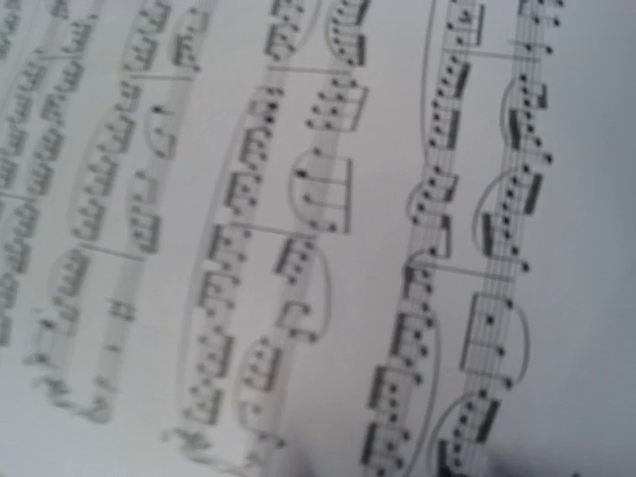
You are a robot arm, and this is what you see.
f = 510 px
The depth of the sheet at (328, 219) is twelve centimetres.
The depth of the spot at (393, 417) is eleven centimetres.
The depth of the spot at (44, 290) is fourteen centimetres.
